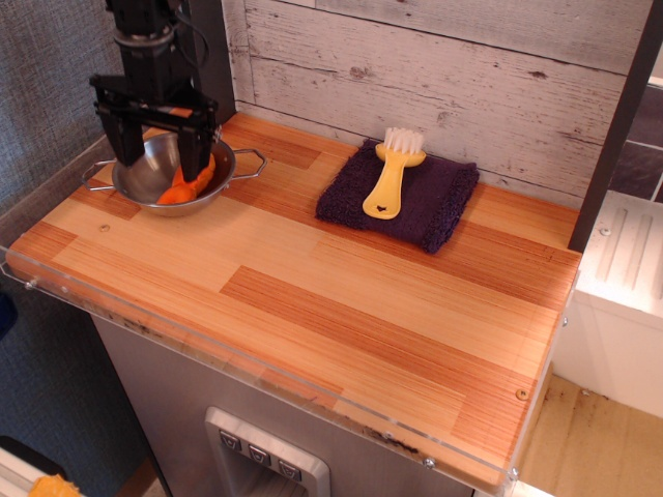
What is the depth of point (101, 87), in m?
0.46
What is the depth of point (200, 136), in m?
0.46
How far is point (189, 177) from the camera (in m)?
0.48
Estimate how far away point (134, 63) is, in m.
0.43
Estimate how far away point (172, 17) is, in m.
0.42
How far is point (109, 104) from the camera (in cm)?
46.7
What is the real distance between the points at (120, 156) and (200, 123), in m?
0.08
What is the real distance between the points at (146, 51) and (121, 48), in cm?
1.7
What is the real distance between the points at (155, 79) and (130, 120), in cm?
5.5
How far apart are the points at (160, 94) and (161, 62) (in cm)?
2.3
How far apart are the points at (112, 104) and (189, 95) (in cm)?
6.1
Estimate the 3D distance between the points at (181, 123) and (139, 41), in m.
0.07
